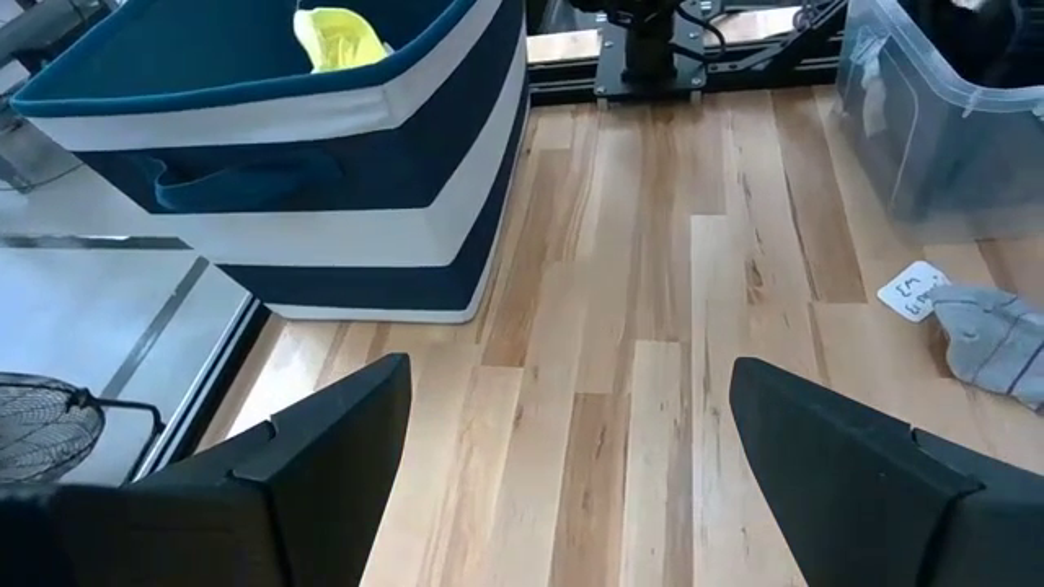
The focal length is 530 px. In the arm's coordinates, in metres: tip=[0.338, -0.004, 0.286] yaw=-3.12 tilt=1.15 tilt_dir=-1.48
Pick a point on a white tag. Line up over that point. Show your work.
White tag: at (904, 294)
Spot straight below the gripper: below the picture
Offset right in the picture ≈ 0.257 m
Offset up in the picture ≈ 0.243 m
Picture right, in the arm's axes = (cos(yaw), sin(yaw)) = (cos(-3.12), sin(-3.12)) = (-1.000, -0.022)
Picture up, in the arm's axes = (-sin(yaw), cos(yaw)) = (0.022, -1.000)
Move = offset right × picture right + offset up × picture up = 0.257 × (-1.000, -0.022) + 0.243 × (0.022, -1.000) = (-0.252, -0.249) m
Goal = tip + move = (0.338, -0.004) + (-0.252, -0.249) = (0.086, -0.253) m
Length of the move = √((-0.252)² + (-0.249)²) = 0.354 m
Lined up to begin with (within 0.02 m)? 0.354 ≥ 0.02, so no
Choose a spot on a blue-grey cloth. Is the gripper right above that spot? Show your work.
Blue-grey cloth: at (990, 323)
Spot straight below the gripper: below the picture
Offset right in the picture ≈ 0.284 m
Offset up in the picture ≈ 0.189 m
Picture right, in the arm's axes = (cos(yaw), sin(yaw)) = (cos(-3.12), sin(-3.12)) = (-1.000, -0.022)
Picture up, in the arm's axes = (-sin(yaw), cos(yaw)) = (0.022, -1.000)
Move = offset right × picture right + offset up × picture up = 0.284 × (-1.000, -0.022) + 0.189 × (0.022, -1.000) = (-0.280, -0.195) m
Goal = tip + move = (0.338, -0.004) + (-0.280, -0.195) = (0.058, -0.199) m
Length of the move = √((-0.280)² + (-0.195)²) = 0.341 m
Lined up (within 0.02 m)? 0.341 ≥ 0.02, so no
